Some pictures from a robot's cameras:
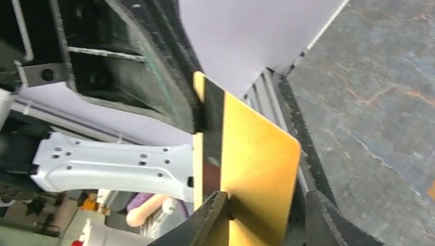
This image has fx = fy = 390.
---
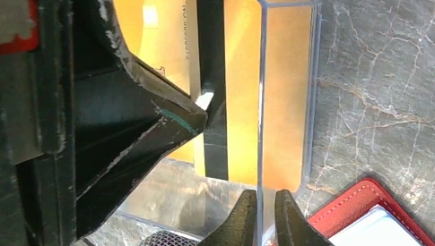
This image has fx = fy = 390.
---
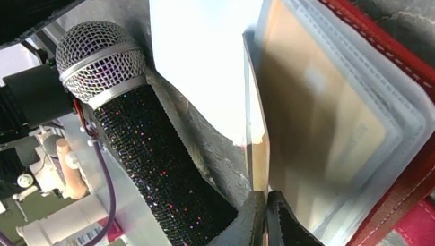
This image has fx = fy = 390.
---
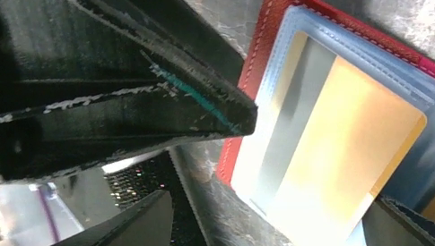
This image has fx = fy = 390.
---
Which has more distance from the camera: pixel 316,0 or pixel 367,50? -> pixel 316,0
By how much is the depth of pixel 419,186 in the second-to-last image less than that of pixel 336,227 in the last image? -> 3.7 centimeters
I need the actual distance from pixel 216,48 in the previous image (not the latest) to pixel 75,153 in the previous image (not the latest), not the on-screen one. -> roughly 76.5 centimeters
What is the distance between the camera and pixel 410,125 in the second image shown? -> roughly 15.7 centimeters
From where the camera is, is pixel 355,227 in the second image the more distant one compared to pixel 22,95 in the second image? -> yes
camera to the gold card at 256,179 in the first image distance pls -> roughly 13.2 centimeters
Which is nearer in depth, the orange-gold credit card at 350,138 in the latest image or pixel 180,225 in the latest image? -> the orange-gold credit card at 350,138 in the latest image
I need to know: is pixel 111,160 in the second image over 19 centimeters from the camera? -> no
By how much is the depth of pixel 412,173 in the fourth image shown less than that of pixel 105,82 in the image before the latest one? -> 11.8 centimeters
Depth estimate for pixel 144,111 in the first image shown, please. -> roughly 16.8 centimeters
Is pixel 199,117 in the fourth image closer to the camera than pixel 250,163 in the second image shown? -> yes
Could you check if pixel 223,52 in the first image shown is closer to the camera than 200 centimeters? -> yes
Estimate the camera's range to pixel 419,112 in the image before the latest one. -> roughly 8.8 centimeters
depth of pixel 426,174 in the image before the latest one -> roughly 9.7 centimeters
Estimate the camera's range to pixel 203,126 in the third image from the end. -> roughly 18.0 centimeters
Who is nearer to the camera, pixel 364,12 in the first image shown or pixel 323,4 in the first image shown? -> pixel 364,12 in the first image shown
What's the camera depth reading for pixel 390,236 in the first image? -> roughly 37.4 centimeters
